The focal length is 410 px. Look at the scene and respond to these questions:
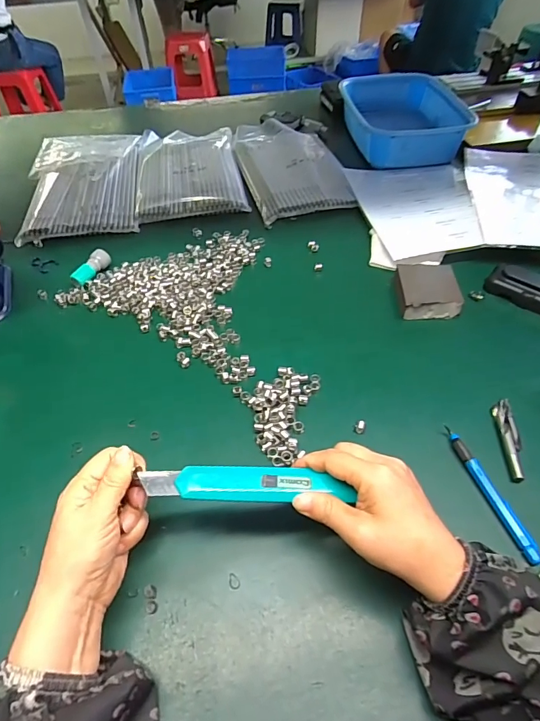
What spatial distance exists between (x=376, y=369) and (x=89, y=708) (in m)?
0.37

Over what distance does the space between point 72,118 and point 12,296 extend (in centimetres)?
67.6

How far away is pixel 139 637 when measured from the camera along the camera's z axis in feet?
0.98

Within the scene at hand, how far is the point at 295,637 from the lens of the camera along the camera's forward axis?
0.30 m

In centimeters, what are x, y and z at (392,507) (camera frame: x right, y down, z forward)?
(7.8, 9.3, 26.0)

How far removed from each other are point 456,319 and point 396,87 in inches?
28.23

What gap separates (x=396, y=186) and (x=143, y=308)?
0.51 m

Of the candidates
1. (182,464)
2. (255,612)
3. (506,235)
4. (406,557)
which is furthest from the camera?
(506,235)

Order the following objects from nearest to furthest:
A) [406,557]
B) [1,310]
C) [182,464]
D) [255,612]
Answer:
[406,557] → [255,612] → [182,464] → [1,310]

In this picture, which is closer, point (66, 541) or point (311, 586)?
point (66, 541)

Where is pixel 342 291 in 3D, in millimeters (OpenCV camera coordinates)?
(99, -94, 559)

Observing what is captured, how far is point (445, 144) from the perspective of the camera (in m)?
0.76

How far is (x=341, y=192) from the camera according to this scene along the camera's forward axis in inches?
27.78

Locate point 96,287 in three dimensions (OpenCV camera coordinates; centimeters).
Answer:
(-23.5, -9.8, 55.5)

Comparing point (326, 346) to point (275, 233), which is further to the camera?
point (275, 233)

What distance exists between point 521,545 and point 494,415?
12.6cm

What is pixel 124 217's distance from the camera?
0.67 m

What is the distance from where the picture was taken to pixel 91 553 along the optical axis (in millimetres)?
265

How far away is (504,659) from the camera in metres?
0.23

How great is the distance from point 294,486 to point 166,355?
0.25 m

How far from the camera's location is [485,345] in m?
0.48

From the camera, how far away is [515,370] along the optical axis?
0.46 metres

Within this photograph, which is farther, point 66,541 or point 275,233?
point 275,233
